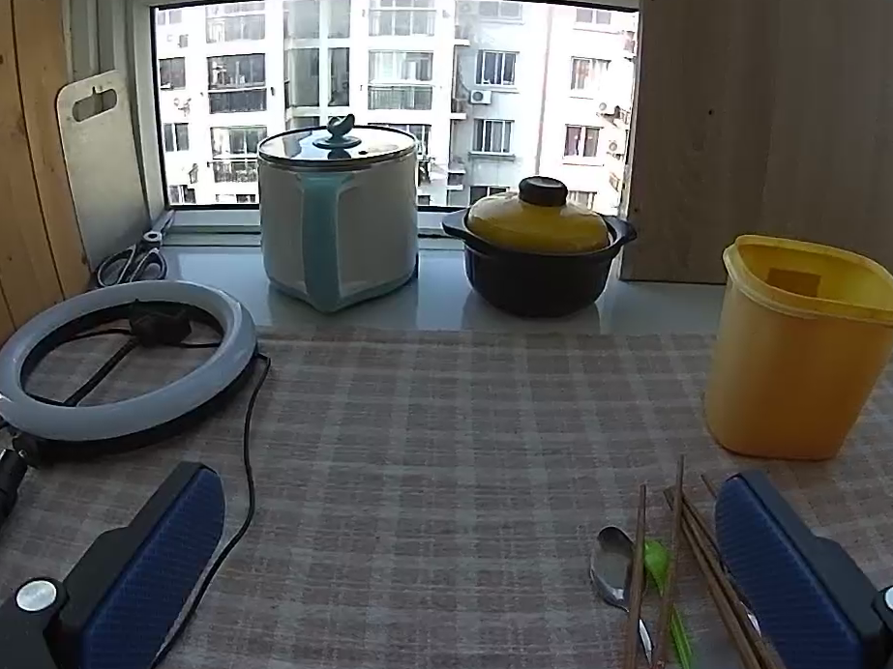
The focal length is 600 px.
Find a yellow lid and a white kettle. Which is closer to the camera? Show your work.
Yellow lid: at (538, 217), depth ≈ 57.6 cm
White kettle: at (340, 187), depth ≈ 51.8 cm
Compare the depths: 51.8 < 57.6
Answer: white kettle
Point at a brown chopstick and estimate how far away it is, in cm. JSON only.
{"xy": [635, 596], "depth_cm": 29.5}
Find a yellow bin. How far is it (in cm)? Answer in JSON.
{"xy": [812, 317], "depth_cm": 33.7}
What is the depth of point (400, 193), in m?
0.581
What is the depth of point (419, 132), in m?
0.748
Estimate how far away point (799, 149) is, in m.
0.632
